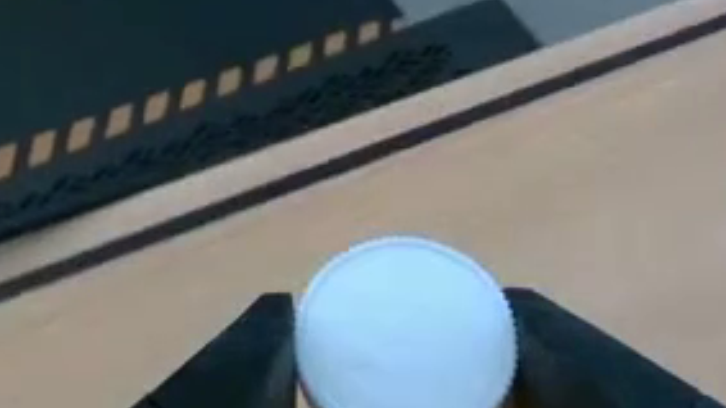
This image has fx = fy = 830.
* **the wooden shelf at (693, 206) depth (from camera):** 7.4 inches.
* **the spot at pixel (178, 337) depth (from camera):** 6.7 inches.
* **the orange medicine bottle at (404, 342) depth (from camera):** 3.9 inches.
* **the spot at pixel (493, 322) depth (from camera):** 3.9 inches.
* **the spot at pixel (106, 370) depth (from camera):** 6.5 inches.
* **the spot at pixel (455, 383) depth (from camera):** 3.8 inches.
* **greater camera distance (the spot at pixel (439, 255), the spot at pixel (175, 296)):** The spot at pixel (175, 296).
